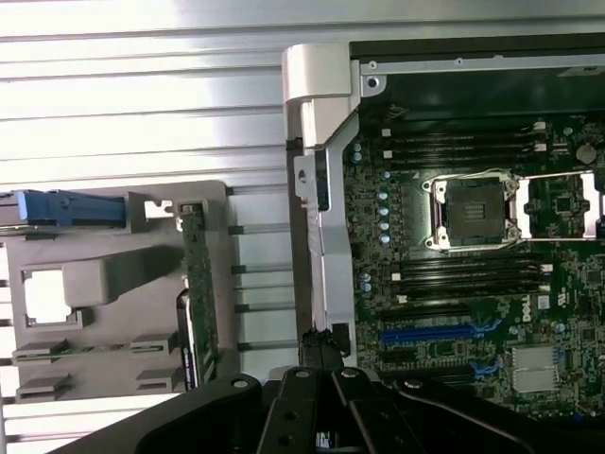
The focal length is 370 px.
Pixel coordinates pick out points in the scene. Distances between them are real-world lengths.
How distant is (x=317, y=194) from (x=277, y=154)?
0.537ft

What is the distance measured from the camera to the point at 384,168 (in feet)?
1.15

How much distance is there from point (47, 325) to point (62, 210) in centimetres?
18.0

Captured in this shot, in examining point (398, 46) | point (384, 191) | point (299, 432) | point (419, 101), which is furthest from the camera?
point (384, 191)

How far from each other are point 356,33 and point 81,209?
0.30 m

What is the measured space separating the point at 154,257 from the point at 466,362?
319 millimetres

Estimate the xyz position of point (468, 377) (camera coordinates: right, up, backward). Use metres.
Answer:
(0.166, -0.146, -0.368)

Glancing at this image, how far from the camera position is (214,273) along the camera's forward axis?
1.224 ft

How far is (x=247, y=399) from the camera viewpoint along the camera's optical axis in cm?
9.6

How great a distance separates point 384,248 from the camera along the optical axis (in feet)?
1.19

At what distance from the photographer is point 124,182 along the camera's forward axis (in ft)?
1.23

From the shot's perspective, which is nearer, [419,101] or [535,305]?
[419,101]

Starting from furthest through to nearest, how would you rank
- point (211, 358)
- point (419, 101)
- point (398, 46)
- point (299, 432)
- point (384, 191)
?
point (384, 191)
point (211, 358)
point (419, 101)
point (398, 46)
point (299, 432)

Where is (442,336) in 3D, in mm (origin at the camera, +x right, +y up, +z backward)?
(139, -103, -364)

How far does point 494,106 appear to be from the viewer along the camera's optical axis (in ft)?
1.06

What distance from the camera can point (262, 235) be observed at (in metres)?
0.38

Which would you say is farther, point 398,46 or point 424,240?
point 424,240

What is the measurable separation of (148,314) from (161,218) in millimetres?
97

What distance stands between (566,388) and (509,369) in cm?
6.4

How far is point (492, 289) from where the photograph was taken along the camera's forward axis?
1.191ft

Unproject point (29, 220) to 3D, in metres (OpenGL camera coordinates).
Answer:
(-0.162, 0.006, -0.219)

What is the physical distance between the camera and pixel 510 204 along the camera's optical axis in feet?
1.18

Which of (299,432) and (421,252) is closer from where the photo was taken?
(299,432)
